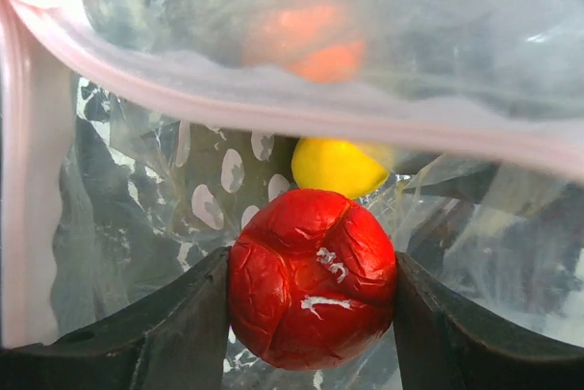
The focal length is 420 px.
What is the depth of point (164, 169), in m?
0.237
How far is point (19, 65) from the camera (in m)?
0.181
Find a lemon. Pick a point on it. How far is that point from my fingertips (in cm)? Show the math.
Where the fingertips would meet: pixel (312, 258), depth ≈ 14.9 cm
Lemon: pixel (333, 167), depth ≈ 27.6 cm
Forward = object depth − fingertip depth = 27.6 − 14.9 = 12.7 cm
Right of the fingertips ≈ 1.2 cm
Down from the fingertips ≈ -4.5 cm
Total distance = √(forward² + right² + down²) = √(12.7² + 1.2² + (-4.5)²) = 13.5 cm
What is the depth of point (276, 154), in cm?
30.0
